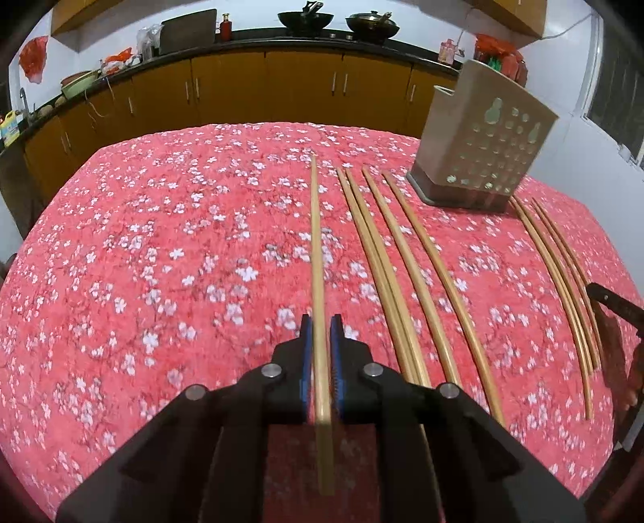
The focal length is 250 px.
the beige perforated utensil holder seen at (483, 145) vs the point at (210, 154) farther - the point at (210, 154)
camera range to the point at (292, 77) - 967 mm
the point at (397, 214) depth (from camera) - 201 mm
distance from camera to the point at (133, 249) - 149 mm
the point at (366, 145) distance from lens - 280 mm
